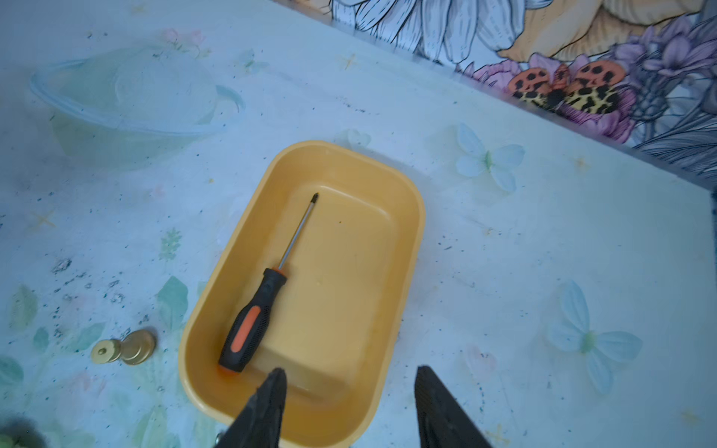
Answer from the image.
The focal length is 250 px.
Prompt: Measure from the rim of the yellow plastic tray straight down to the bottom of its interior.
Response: 63 mm.

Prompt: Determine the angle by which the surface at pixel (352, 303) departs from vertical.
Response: 90°.

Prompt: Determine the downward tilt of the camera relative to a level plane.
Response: 68°.

